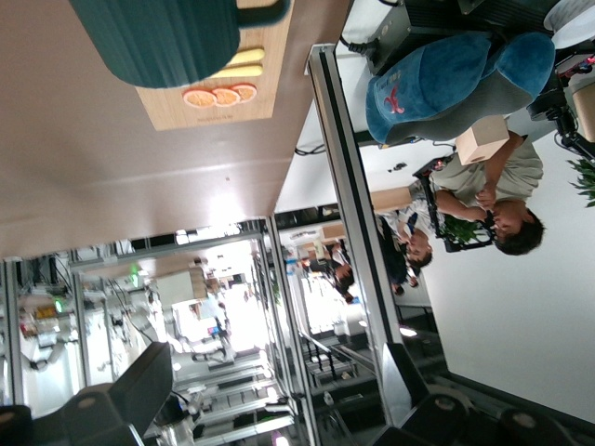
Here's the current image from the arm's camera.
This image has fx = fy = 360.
<question>How far from the tips of my gripper is the cup @ 159,37? No need to be exact.</question>
<answer>0.16 meters</answer>
